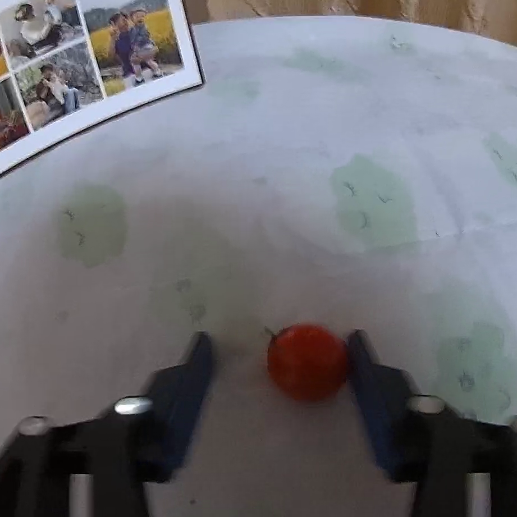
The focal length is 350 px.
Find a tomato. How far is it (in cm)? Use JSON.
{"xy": [306, 357], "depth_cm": 10.4}
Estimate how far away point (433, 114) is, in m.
0.231
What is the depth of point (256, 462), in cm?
10.0
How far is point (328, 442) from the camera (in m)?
0.104
